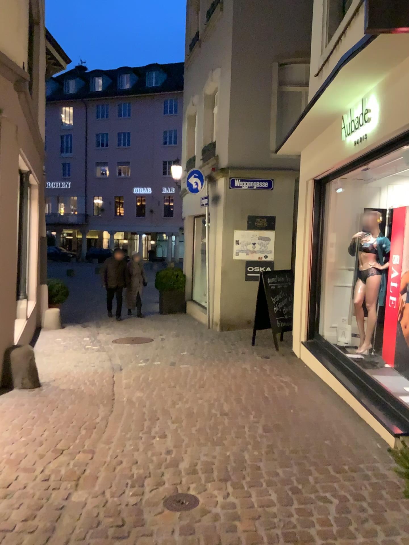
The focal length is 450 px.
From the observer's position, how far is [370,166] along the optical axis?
186 inches

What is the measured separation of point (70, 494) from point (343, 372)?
329 centimetres

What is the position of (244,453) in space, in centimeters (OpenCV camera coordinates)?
(29, 133, 323)

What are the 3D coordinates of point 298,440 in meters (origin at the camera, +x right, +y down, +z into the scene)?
(0.72, 1.33, 3.46)

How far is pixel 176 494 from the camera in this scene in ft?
8.75

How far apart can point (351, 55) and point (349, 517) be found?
113 inches

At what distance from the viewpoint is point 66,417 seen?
155 inches

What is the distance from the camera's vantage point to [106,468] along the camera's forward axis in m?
3.00

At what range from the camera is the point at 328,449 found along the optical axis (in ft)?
10.8

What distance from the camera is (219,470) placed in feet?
9.71

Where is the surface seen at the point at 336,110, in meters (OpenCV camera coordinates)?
(1.28, -1.50, 4.36)

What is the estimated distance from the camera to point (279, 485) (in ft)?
9.04

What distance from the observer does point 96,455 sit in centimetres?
319

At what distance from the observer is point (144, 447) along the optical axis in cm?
336
